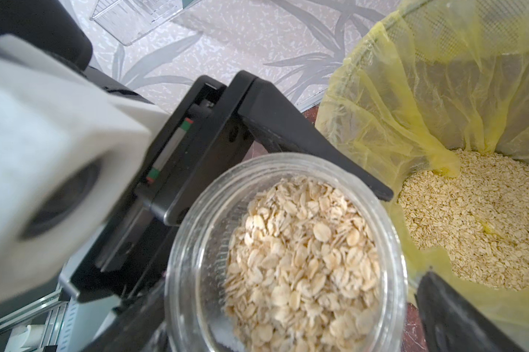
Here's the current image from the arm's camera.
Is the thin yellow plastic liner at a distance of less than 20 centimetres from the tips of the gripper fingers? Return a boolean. false
